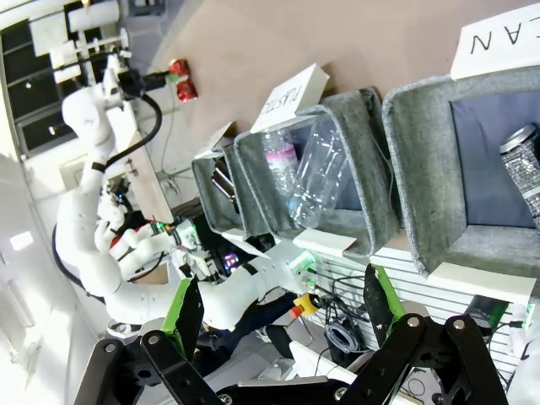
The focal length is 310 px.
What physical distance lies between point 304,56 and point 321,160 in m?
0.181

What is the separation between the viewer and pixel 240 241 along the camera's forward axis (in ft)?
2.461

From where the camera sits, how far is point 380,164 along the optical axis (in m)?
0.390

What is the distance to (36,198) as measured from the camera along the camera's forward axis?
14.831ft

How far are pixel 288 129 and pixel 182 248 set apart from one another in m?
1.716

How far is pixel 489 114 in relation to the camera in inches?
10.61

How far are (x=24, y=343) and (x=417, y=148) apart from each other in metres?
3.375

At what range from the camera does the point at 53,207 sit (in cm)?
467.6

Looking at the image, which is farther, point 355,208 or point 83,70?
point 83,70

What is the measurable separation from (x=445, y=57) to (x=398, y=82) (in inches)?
3.08

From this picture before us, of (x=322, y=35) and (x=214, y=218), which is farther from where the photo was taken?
(x=214, y=218)

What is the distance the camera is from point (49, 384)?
203.2cm

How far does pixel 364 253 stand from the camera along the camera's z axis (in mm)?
424

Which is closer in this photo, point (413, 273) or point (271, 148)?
point (271, 148)

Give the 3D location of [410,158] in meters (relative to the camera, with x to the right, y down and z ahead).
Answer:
(0.159, -0.056, 0.319)

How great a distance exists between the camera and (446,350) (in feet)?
0.284

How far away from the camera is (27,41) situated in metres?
3.689

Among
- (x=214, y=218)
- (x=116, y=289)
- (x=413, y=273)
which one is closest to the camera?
(x=413, y=273)

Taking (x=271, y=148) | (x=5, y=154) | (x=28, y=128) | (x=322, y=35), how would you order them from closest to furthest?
(x=322, y=35), (x=271, y=148), (x=5, y=154), (x=28, y=128)

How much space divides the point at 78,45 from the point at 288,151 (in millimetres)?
5219

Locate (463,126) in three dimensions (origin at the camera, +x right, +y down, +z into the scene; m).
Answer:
(0.229, -0.095, 0.304)

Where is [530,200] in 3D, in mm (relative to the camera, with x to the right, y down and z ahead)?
(269, -8, 235)

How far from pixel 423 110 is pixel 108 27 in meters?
5.488
